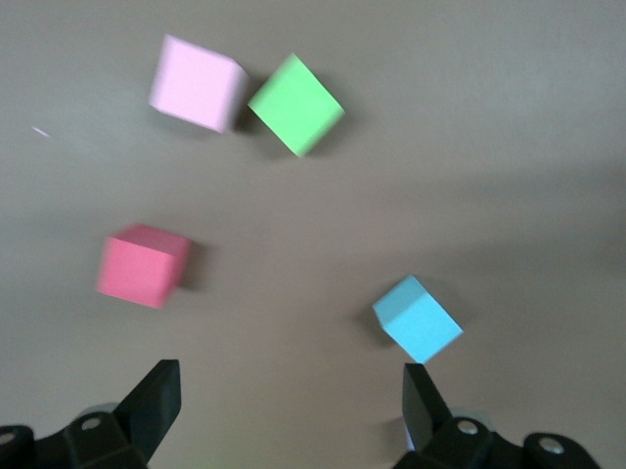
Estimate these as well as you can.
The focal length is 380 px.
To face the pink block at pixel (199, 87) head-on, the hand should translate 9.1 cm left and 17.8 cm up.
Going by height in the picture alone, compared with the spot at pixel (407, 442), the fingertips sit higher.
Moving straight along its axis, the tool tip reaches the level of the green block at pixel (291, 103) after 18.3 cm.
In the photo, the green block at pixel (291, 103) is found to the left of the gripper.
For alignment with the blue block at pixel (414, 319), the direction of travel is right.
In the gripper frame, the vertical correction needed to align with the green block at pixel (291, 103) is 16.6 cm up.
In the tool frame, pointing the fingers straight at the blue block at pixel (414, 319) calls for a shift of 11.2 cm right and 4.2 cm down.
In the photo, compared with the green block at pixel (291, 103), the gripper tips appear lower.
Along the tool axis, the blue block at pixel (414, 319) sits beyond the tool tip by 22.6 cm.
